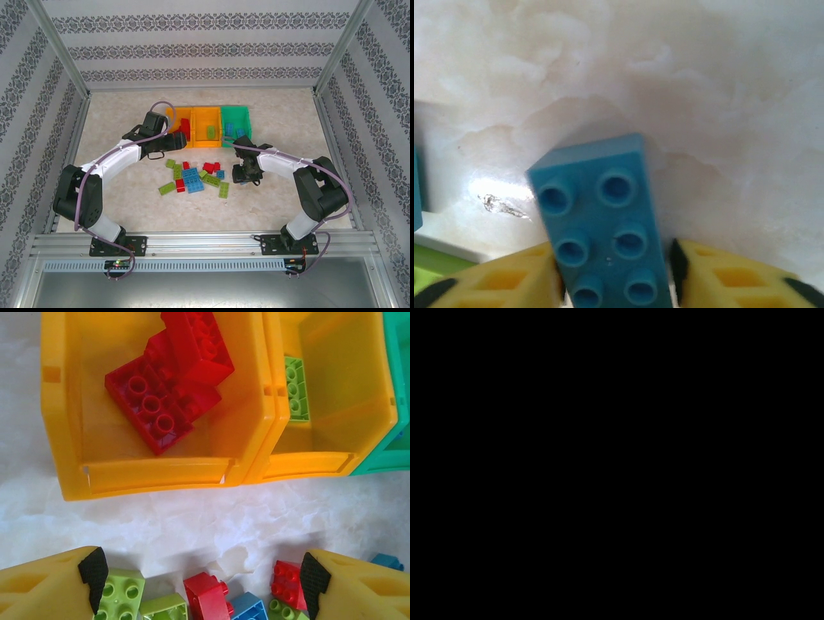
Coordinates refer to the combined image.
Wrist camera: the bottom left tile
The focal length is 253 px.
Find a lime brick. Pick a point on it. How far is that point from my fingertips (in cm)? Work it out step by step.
Where the fingertips would meet: at (202, 560), depth ≈ 9.4 cm
Lime brick: at (295, 385), depth ≈ 24.5 cm
Forward = object depth − fingertip depth = 24.5 − 9.4 = 15.1 cm
Right of the fingertips ≈ 9.1 cm
Down from the fingertips ≈ -11.5 cm
Total distance = √(forward² + right² + down²) = √(15.1² + 9.1² + (-11.5)²) = 21.0 cm
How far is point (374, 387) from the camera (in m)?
0.20
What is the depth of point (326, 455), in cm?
21.1
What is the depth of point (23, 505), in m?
0.16
